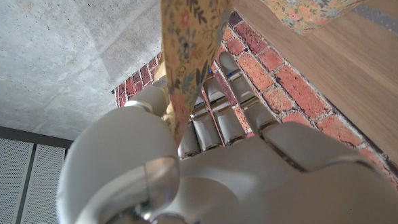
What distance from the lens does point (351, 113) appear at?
0.406 meters

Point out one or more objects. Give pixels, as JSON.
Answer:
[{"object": "paper", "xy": [192, 47]}]

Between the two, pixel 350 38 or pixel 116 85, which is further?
pixel 116 85

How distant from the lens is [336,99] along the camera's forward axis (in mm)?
428

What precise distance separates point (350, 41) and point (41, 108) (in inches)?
58.66

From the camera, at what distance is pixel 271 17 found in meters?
0.493

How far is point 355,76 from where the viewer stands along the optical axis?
1.100ft

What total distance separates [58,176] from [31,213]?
9.71 inches

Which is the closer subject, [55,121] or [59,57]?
[59,57]

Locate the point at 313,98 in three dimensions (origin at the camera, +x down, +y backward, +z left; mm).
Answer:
(-37, -481, -351)

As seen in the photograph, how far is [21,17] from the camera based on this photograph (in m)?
0.621

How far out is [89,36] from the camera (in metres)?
0.770

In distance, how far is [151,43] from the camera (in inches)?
36.58

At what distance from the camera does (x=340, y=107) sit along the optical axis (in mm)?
435

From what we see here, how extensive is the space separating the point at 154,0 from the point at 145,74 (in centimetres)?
36.0

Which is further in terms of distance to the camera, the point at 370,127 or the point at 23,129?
the point at 23,129

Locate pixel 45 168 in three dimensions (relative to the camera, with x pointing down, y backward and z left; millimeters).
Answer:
(371, -1024, 1096)

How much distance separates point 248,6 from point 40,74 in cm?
112.1
